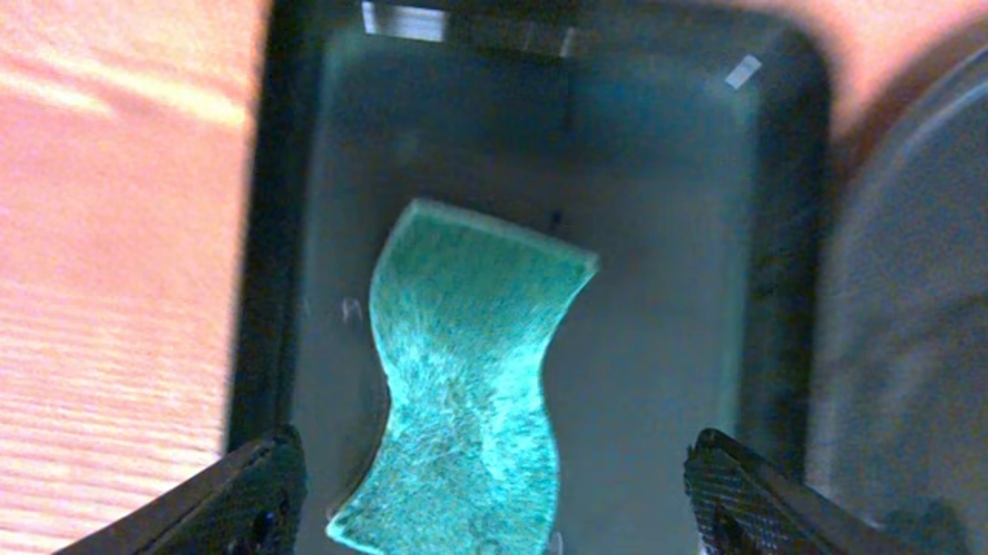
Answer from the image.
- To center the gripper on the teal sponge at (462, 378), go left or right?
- Left.
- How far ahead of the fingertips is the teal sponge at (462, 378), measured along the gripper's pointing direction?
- 0.062 m.
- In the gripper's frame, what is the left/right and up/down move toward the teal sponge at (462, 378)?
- 0.011 m to the left and 0.029 m down.
